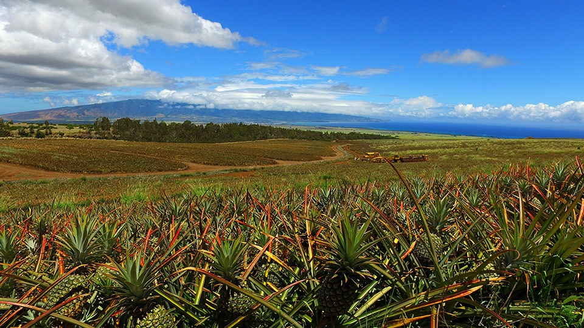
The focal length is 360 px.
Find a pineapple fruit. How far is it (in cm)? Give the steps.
Pixel: (344, 266)
Edge pixels: (331, 317), (355, 220)
Apparent size = sqrt((355 - 331)^2 + (317 - 220)^2) = 100 px
Physical size ≈ 31.0 cm
Depth = focal length * physical size / apparent size = 360 * 31.0 / 100 = 111.6 cm
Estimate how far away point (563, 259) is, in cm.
113.9
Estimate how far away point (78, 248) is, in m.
1.150
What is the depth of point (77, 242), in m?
1.151
